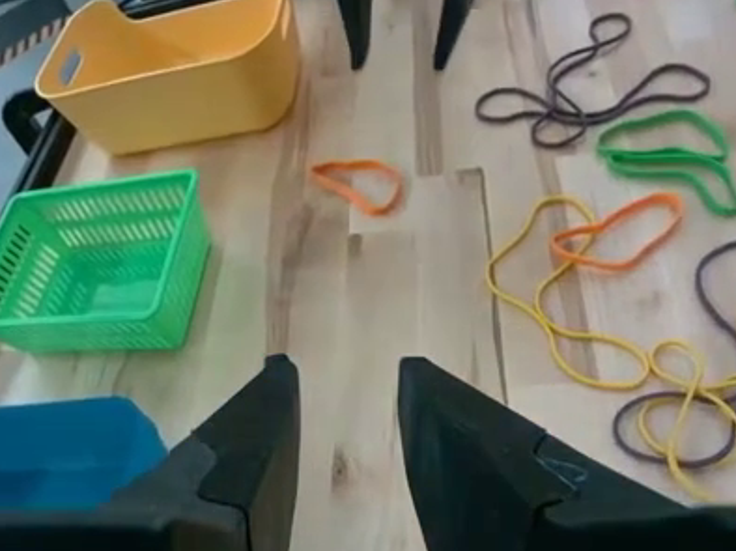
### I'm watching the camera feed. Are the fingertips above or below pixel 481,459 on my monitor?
The fingertips appear above pixel 481,459 in the image.

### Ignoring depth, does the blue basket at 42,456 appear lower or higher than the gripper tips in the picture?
The blue basket at 42,456 is lower in the picture.

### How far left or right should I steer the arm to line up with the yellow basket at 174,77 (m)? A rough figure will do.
My estimate is 0.10 m to the left.

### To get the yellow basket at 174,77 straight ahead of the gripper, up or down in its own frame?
The gripper should go up.

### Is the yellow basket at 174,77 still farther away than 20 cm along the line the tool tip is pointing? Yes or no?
yes

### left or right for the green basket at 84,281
Easy: left.

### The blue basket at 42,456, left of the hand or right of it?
It's left for the blue basket at 42,456.

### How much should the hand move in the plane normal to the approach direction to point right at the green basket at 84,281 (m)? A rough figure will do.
It's 0.16 m to the left and 0.10 m down in the gripper's frame.

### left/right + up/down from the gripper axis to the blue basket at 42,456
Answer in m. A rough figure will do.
Aligning the claw with the blue basket at 42,456 in the gripper's frame takes 0.16 m to the left and 0.16 m down.

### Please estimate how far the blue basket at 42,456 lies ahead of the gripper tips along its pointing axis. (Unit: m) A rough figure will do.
0.19 m from the fingertips.

